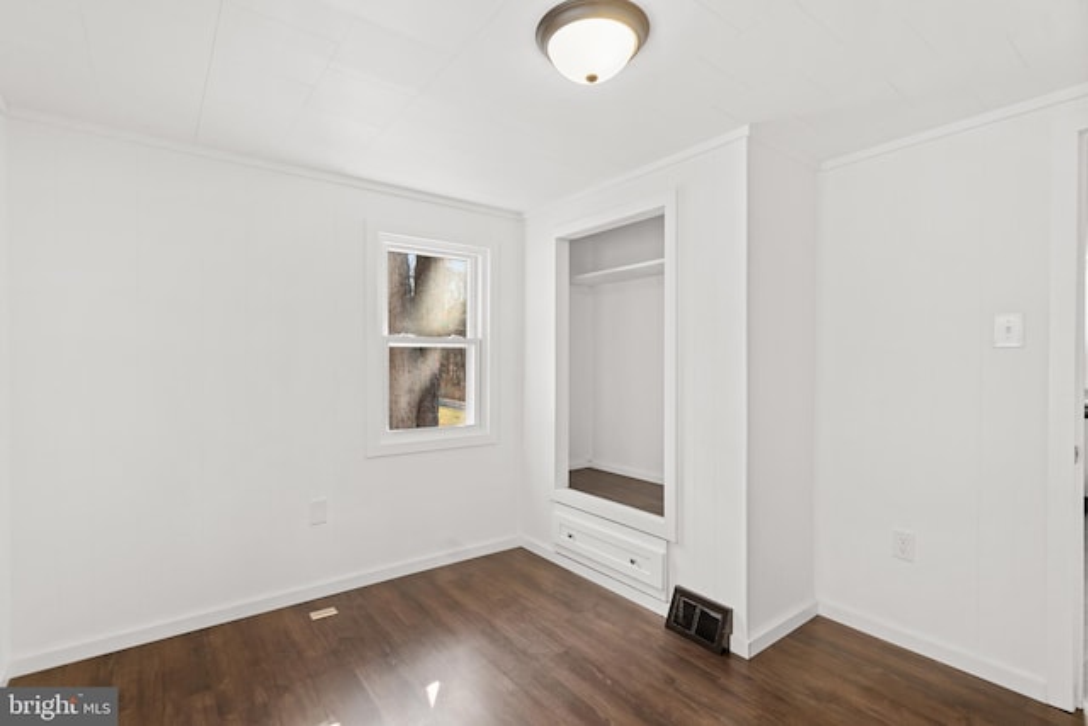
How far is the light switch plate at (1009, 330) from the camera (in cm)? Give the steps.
Endpoints: (1008, 313), (1008, 348)
True size ≈ 14.4 cm
Size in pixels = 348 − 313 = 35 px
Focal length ≈ 540 px
Distance from the camera = focal length × true size ÷ size in pixels = 540 × 14.4 ÷ 35 = 222.2 cm
